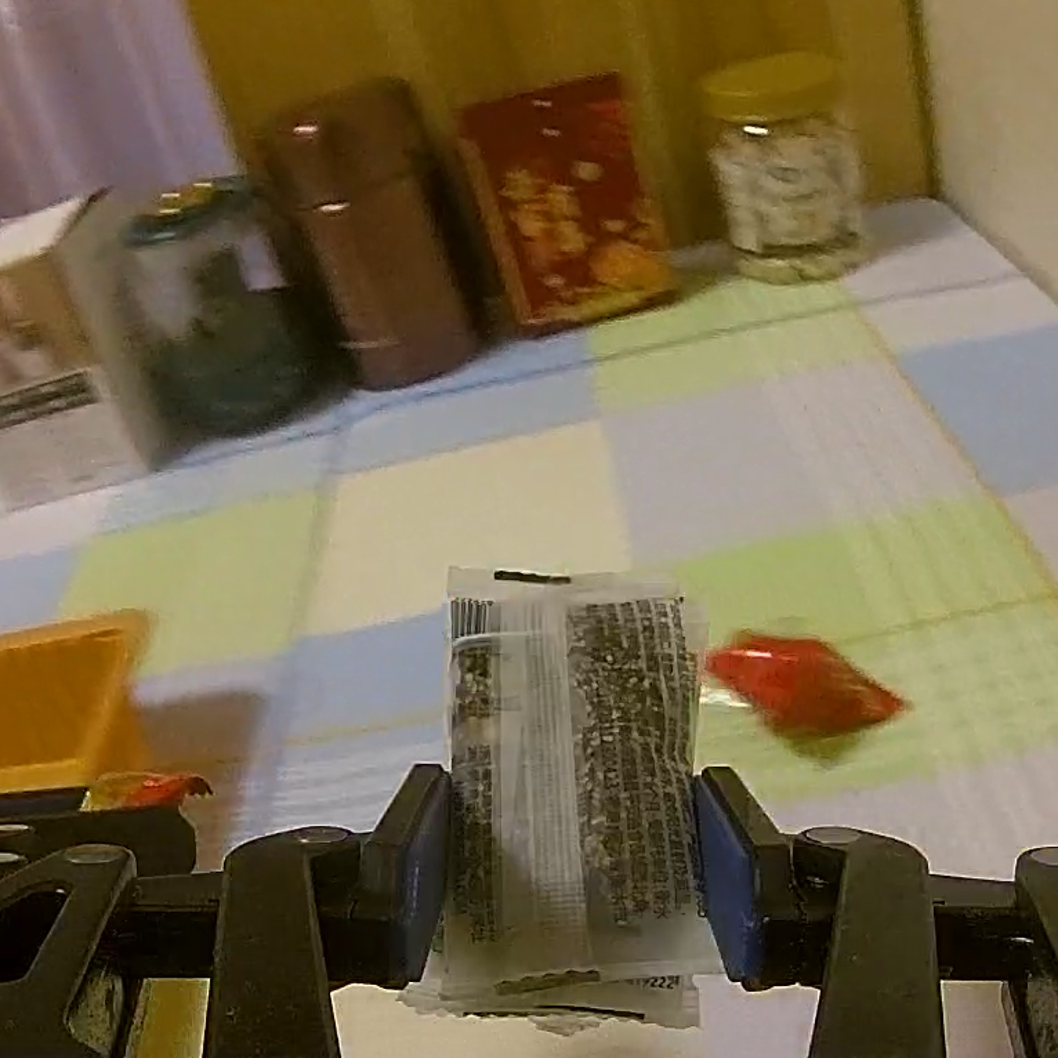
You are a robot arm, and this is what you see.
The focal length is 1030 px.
**Question:** Depth of the small red snack near column 808, row 694 from the viewer (m)?
**Answer:** 0.355

**Question:** Would you mind estimating how wide the brown canister near column 348, row 158 is (m)?
**Answer:** 0.088

**Question:** What's the camera depth reading for the orange basket near column 18, row 712 (m)?
**Answer:** 0.456

